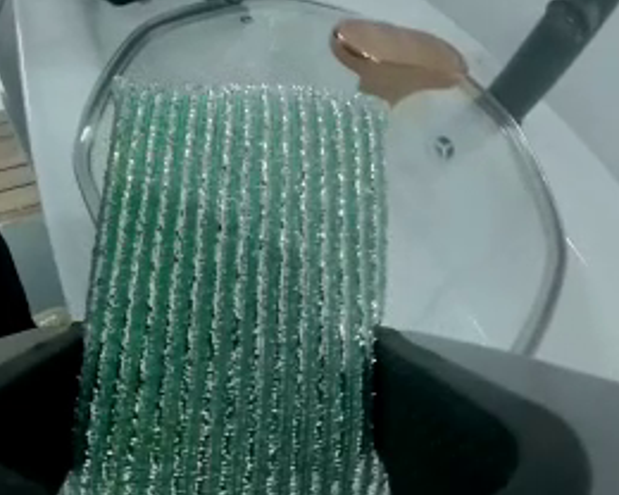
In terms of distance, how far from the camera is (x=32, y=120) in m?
0.143

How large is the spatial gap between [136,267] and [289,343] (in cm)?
3.9

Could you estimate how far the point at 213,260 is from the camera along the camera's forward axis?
0.083 m

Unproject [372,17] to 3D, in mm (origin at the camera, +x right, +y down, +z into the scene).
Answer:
(73, -224, 318)

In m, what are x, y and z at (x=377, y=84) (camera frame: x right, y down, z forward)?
(0.033, -0.072, 0.154)

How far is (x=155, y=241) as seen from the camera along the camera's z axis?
80 mm

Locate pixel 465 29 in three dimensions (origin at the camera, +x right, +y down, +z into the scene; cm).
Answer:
(19.5, -24.0, 36.8)

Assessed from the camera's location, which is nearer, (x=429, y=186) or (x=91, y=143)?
(x=91, y=143)

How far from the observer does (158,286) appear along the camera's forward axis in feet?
0.259

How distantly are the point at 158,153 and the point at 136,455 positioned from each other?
2.87 inches

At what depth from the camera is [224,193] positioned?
86mm

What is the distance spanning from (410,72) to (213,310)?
134 mm

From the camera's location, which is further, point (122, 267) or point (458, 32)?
point (458, 32)

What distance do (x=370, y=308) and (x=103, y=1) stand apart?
0.930ft

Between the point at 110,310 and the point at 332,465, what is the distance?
6.3 centimetres

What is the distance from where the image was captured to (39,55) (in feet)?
0.526

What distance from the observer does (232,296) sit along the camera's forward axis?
3.30 inches

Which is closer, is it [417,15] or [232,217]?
[232,217]

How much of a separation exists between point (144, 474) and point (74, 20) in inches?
10.69

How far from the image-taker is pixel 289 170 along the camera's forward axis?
9.0 centimetres

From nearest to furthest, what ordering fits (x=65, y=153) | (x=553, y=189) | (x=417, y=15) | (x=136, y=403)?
(x=136, y=403) → (x=65, y=153) → (x=553, y=189) → (x=417, y=15)

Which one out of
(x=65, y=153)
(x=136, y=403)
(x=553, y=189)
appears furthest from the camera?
(x=553, y=189)

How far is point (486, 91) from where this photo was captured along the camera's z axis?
28.5cm
